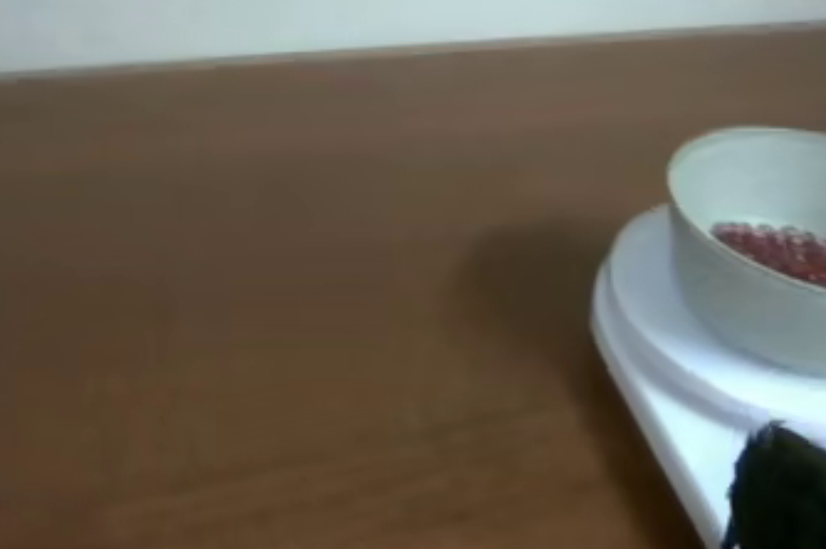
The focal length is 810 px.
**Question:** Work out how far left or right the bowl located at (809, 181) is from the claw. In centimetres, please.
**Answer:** It's 19.5 cm right.

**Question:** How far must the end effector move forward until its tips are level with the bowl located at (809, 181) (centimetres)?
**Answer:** About 25.2 cm.

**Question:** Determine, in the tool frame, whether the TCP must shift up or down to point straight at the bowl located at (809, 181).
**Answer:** It's down.

